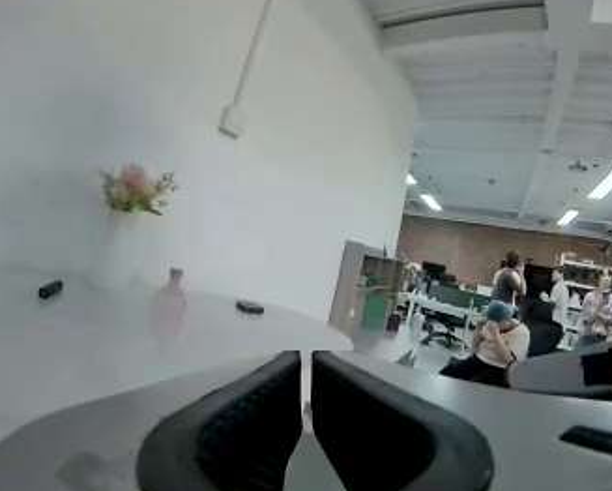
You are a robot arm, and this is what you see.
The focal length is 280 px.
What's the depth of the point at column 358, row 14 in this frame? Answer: 54.8 inches or so.
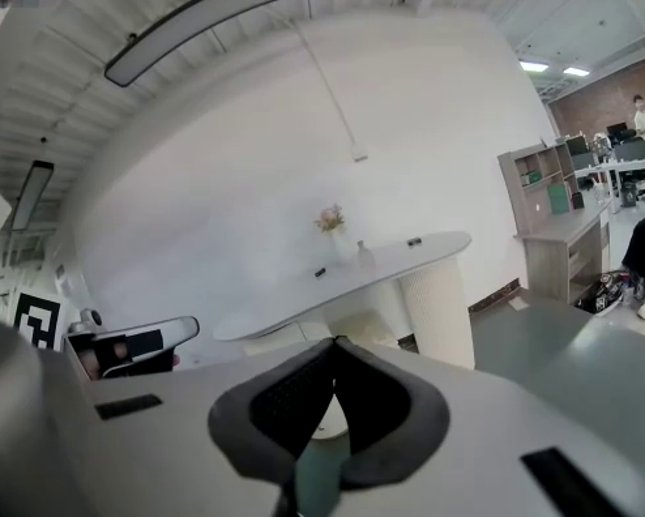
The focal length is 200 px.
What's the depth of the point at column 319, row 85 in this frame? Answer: 39.3 inches or so.
